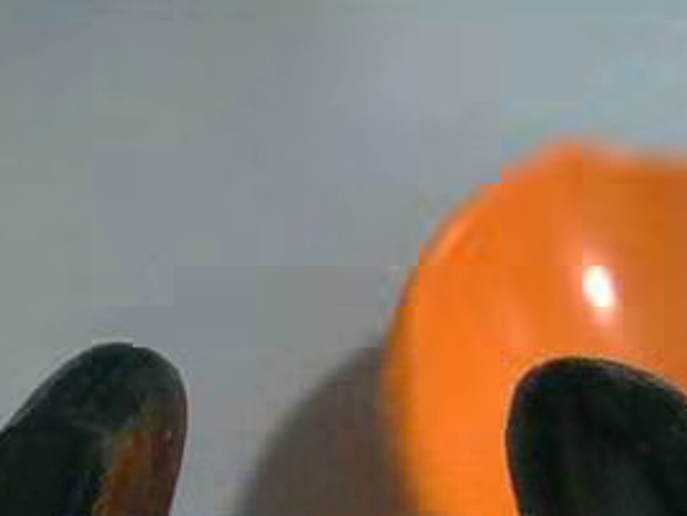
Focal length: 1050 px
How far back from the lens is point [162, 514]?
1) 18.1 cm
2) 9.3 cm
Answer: 2
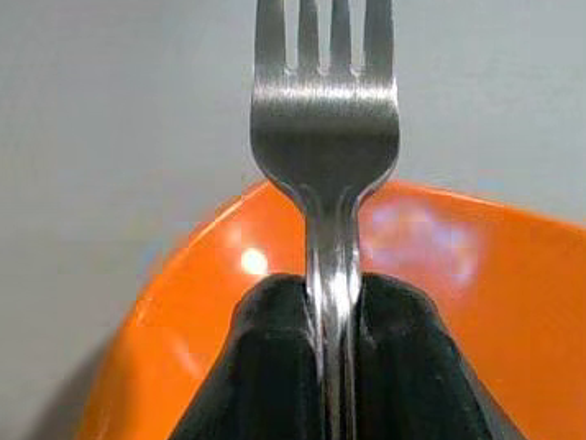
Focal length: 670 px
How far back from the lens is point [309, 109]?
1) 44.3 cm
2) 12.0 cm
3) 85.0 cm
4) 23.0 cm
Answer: 2
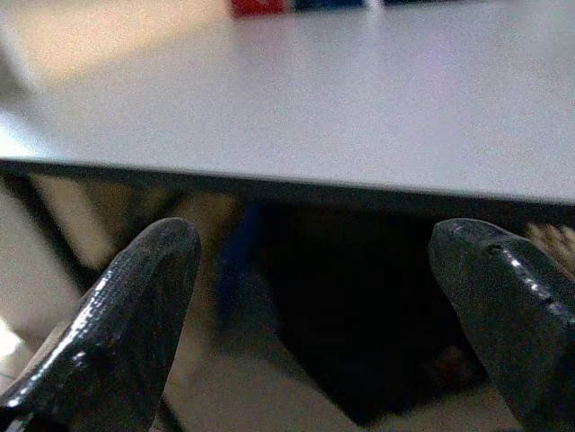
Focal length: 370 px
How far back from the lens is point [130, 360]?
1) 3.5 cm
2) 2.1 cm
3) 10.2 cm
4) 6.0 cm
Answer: 4
